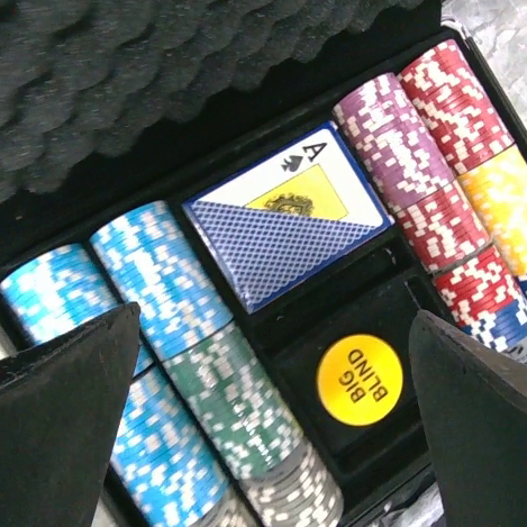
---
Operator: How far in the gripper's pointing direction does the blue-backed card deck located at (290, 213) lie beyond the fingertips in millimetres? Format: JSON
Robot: {"estimate_mm": 96}
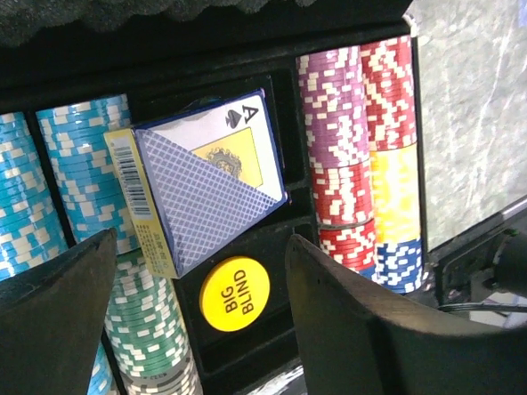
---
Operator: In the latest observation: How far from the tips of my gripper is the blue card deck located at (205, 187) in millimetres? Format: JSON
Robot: {"estimate_mm": 30}
